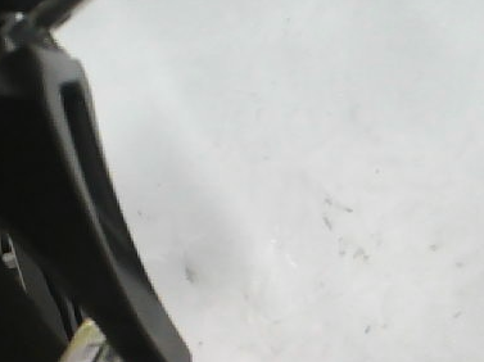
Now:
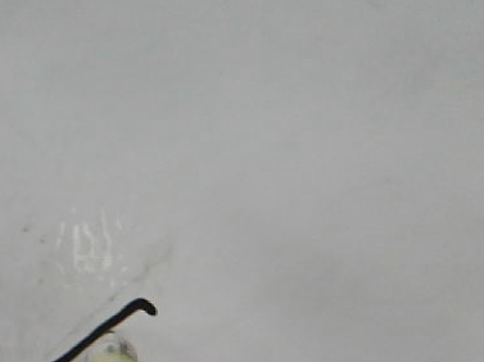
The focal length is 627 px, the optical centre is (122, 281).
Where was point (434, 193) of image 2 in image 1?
out of view
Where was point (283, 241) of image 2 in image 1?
out of view
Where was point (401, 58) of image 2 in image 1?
out of view
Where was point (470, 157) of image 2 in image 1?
out of view
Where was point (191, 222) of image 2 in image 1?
out of view
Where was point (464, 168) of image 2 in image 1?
out of view
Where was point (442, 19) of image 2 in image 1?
out of view
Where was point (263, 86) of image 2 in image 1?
out of view
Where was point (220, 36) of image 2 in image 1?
out of view
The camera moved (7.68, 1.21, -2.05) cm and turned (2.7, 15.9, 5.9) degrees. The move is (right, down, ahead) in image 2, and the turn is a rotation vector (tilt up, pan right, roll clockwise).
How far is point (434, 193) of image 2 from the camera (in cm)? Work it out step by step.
Same point in image 1: out of view, so can't triangulate
Depth by eye ≈ 19.0 cm
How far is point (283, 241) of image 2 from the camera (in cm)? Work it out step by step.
Same point in image 1: out of view, so can't triangulate
Depth by eye ≈ 20.4 cm
